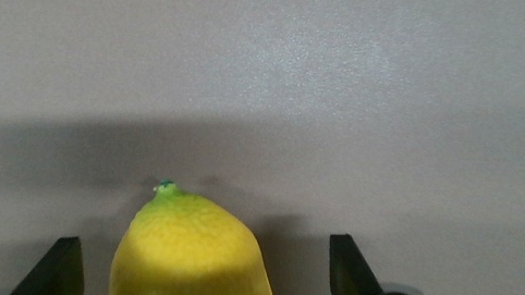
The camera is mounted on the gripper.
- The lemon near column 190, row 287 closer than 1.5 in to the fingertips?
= Yes.
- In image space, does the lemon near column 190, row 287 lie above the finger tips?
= No.
